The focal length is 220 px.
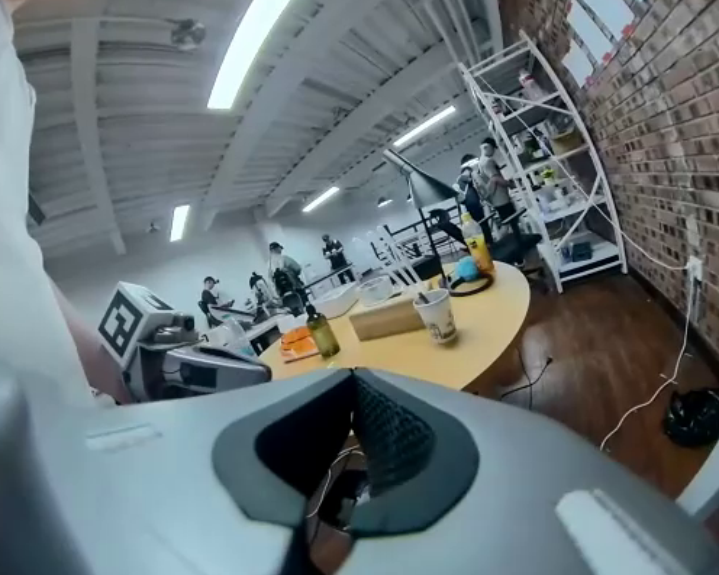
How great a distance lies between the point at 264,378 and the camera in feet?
0.706

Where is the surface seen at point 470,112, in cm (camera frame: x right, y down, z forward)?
(233.3, -353.4, 337.8)

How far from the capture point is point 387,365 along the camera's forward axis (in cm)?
45.7

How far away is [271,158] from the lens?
128.01 inches

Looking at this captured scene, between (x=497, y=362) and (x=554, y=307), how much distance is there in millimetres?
1678

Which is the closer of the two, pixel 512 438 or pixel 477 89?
pixel 512 438

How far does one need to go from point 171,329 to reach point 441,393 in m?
0.270

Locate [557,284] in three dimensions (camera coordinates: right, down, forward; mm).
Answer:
(1648, 20, 1475)

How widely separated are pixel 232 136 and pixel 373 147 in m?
2.807

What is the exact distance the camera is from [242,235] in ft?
14.544

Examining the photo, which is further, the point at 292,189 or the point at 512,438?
the point at 292,189

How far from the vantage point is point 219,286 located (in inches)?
155.03

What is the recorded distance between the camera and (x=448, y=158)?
3967mm

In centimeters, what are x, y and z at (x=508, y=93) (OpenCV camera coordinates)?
(142.7, -176.8, 134.4)

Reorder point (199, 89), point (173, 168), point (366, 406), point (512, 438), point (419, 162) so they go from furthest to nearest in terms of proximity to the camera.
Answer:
point (419, 162), point (173, 168), point (199, 89), point (366, 406), point (512, 438)

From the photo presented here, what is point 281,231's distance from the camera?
476.4 centimetres

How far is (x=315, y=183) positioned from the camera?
4510mm

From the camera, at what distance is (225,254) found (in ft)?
13.558

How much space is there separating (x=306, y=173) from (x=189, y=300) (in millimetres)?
3360

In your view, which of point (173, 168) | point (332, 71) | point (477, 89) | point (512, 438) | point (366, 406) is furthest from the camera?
point (173, 168)

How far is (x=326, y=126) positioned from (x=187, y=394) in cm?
397.7

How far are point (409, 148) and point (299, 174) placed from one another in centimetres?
243.5

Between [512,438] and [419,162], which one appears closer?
[512,438]
